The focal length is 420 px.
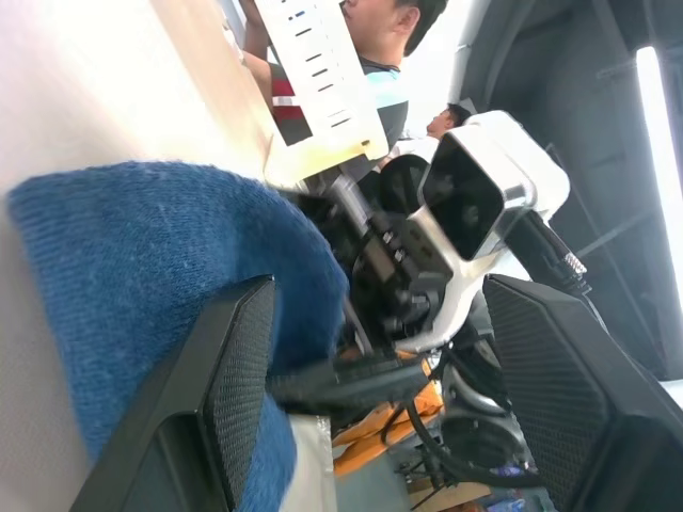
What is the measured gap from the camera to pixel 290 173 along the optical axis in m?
0.45

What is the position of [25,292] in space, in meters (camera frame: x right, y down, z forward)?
(-0.058, 0.006, 0.076)

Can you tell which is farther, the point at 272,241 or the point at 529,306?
the point at 272,241

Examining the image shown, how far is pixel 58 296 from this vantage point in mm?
75

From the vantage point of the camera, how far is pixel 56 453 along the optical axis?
0.07 metres

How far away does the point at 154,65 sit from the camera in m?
0.21

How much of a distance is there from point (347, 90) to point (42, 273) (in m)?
0.25

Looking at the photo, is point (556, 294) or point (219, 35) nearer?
point (556, 294)

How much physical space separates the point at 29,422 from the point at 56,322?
0.058 ft

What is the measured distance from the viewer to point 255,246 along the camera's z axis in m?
0.11

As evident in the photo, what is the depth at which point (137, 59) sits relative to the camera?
19.2 centimetres

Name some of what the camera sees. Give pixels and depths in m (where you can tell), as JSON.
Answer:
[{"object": "person", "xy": [383, 42]}, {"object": "sock", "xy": [140, 278], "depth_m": 0.082}]

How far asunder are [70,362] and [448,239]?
0.422 feet

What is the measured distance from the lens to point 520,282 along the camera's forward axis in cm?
9.3

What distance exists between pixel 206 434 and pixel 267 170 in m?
0.34

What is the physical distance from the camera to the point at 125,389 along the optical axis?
0.253 ft

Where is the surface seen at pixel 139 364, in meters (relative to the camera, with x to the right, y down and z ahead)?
(-0.039, 0.020, 0.080)

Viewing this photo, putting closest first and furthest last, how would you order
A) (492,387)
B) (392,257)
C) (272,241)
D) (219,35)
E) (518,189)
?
(272,241) → (518,189) → (392,257) → (492,387) → (219,35)
